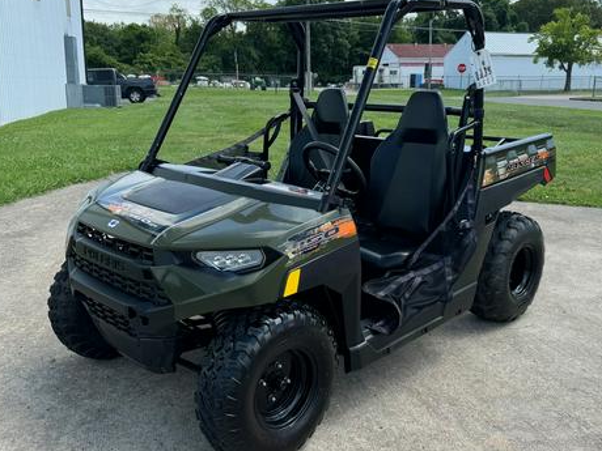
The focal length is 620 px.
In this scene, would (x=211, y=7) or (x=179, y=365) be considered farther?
(x=211, y=7)

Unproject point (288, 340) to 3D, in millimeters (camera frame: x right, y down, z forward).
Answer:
(-51, 479, 2582)

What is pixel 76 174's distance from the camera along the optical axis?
908 cm

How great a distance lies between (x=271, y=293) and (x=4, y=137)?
1327cm

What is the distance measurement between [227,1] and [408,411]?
200 feet

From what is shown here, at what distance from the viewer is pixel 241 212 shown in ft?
8.85

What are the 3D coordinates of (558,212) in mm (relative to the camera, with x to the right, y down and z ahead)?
(2973, -151, 7043)

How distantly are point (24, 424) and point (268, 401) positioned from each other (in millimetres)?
1218

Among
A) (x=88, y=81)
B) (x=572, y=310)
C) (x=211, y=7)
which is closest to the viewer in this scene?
(x=572, y=310)

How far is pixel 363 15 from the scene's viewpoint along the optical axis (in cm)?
308

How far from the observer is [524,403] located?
3.14 m

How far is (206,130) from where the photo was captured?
14.9 metres

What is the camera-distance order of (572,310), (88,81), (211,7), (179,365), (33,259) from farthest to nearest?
(211,7)
(88,81)
(33,259)
(572,310)
(179,365)

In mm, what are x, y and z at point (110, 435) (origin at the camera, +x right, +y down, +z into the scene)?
(-876, 970, 2888)

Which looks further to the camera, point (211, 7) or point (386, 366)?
point (211, 7)

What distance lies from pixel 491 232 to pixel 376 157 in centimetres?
85

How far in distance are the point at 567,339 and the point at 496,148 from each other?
1.30 meters

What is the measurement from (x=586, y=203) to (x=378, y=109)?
4146 millimetres

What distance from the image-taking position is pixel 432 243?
11.9ft

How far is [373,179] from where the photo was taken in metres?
3.90

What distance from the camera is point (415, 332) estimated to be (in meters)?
3.25

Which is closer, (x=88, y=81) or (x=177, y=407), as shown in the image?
(x=177, y=407)

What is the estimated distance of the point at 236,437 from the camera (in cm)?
249
